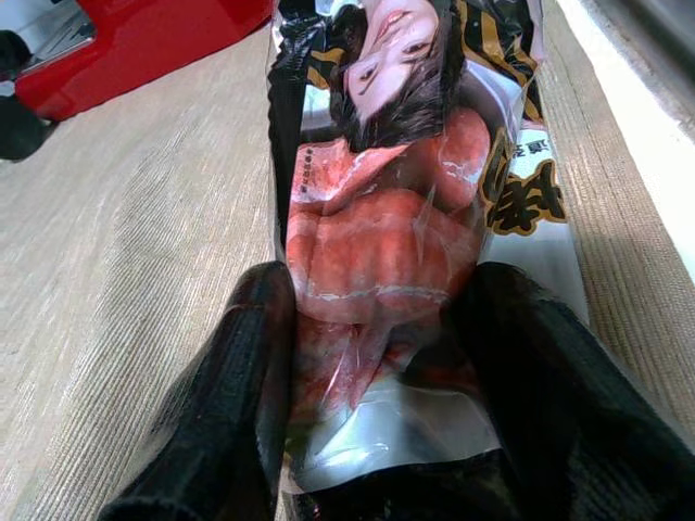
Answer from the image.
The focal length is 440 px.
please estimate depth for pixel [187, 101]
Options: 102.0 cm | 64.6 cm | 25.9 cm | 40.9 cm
25.9 cm

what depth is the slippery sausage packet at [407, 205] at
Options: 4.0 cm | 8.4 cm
8.4 cm

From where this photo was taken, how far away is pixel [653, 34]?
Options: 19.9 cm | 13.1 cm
13.1 cm

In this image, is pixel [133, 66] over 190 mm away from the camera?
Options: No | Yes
Yes

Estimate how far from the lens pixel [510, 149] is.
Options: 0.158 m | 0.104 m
0.104 m

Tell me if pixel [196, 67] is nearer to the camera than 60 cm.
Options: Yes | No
Yes

